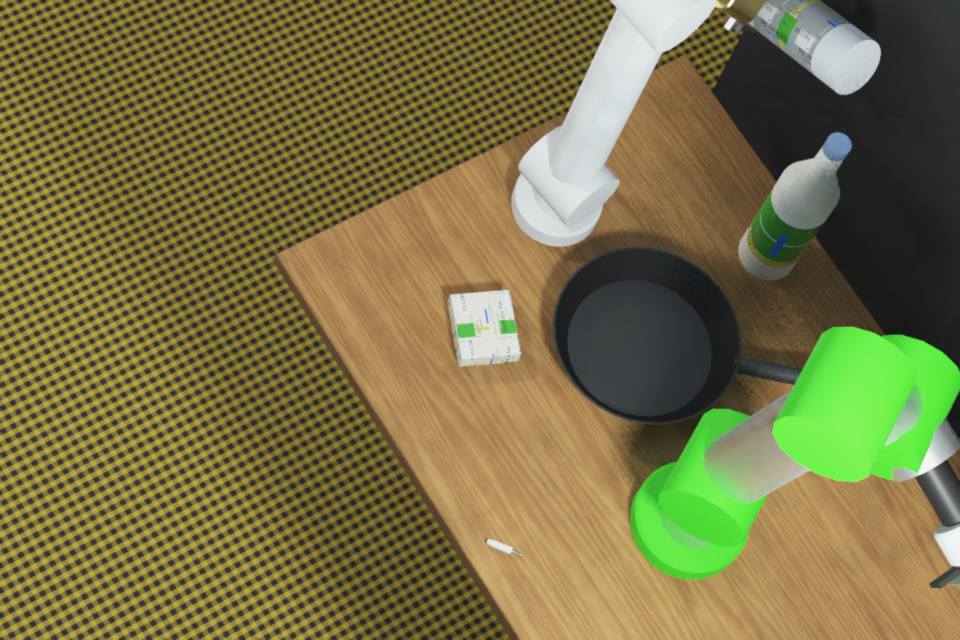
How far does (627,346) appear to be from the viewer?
276.6 cm

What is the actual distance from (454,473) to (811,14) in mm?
707

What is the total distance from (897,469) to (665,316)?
0.484m

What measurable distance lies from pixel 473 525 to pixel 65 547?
1.007 metres

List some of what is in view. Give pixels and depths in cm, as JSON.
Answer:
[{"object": "bottle", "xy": [794, 212], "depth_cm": 267.9}]

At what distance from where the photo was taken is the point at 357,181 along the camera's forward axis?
3.757 meters

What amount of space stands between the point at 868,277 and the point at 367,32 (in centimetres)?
119.2

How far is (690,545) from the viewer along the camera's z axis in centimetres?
263.2

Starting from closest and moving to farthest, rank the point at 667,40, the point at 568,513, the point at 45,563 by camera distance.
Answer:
1. the point at 667,40
2. the point at 568,513
3. the point at 45,563

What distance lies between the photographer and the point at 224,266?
365.2 cm

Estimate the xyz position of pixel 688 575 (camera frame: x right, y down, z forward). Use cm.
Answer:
(25.0, 30.6, 264.0)

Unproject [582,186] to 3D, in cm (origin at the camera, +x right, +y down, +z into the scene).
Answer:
(12.6, -16.4, 270.3)

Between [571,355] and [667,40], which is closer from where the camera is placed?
[667,40]

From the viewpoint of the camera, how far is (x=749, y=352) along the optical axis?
2796 millimetres

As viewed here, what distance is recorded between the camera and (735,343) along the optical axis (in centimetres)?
275.3

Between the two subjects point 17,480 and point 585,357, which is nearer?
point 585,357

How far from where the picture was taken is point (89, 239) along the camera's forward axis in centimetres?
363.1

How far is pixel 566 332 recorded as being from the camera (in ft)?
9.037
